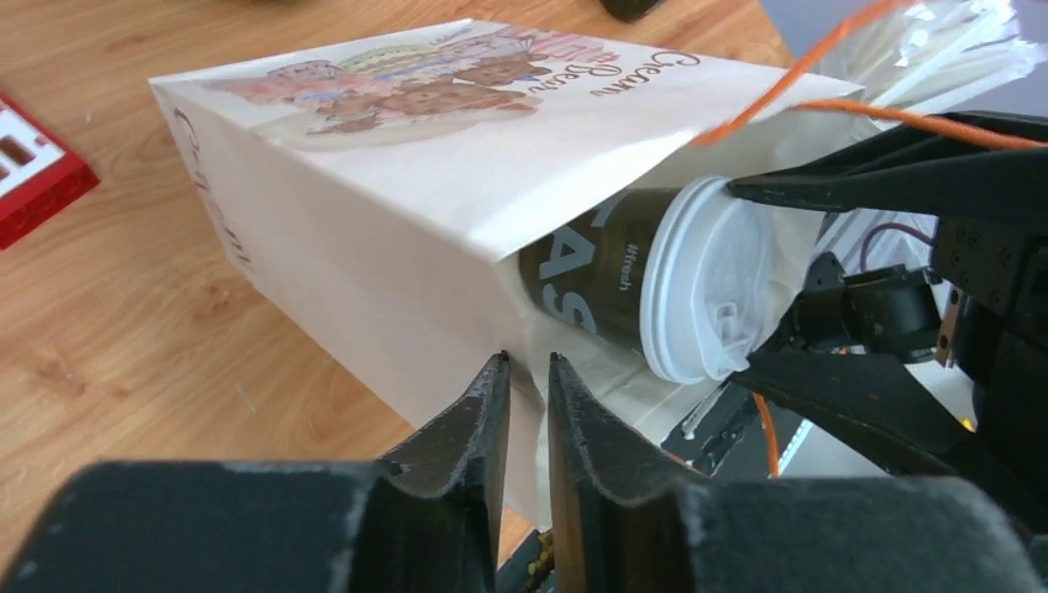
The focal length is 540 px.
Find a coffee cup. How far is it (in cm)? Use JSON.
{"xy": [649, 272], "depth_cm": 19.7}
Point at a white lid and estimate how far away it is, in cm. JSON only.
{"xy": [707, 271], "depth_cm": 20.2}
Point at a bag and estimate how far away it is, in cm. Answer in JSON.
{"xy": [398, 153], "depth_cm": 17.6}
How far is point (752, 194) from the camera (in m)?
0.202
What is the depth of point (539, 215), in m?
0.141
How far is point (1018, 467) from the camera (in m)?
0.165
